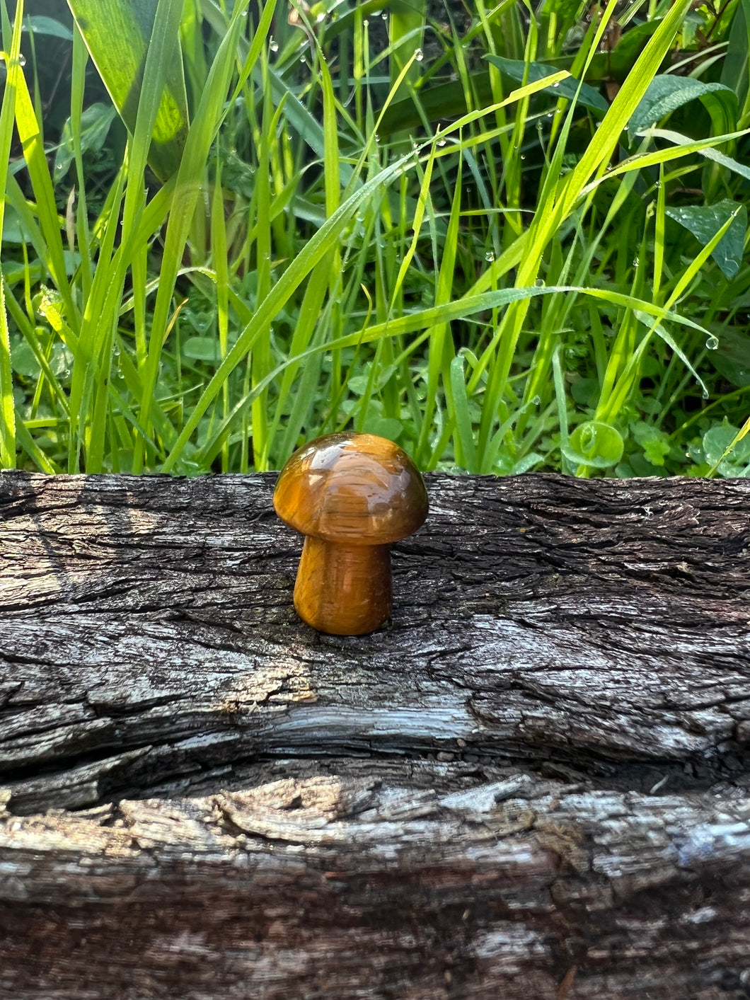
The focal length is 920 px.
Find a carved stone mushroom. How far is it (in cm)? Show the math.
Position in the image: (349, 526)
Edges: (339, 634), (355, 434)
Span in the image = √((355 − 339)² + (634 − 434)²) = 201 px
Real span ≈ 3.5 cm
Depth = focal length × real span ÷ span in the image = 920 × 3.5 ÷ 201 = 16.0 cm
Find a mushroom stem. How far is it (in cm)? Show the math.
Position in the image: (343, 586)
Edges: (297, 574), (390, 598)
Span in the image = √((390 − 297)² + (598 − 574)²) = 96 px
Real span ≈ 1.7 cm
Depth = focal length × real span ÷ span in the image = 920 × 1.7 ÷ 96 = 16.3 cm
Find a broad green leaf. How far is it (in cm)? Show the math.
Position in the image: (554, 88)
Edges: (486, 56), (608, 105)
Span in the image = √((608 − 486)² + (105 − 56)²) = 131 px
Real span ≈ 3.5 cm
Depth = focal length × real span ÷ span in the image = 920 × 3.5 ÷ 131 = 24.6 cm
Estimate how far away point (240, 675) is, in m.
0.158
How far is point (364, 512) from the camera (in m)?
0.153
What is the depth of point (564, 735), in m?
0.151
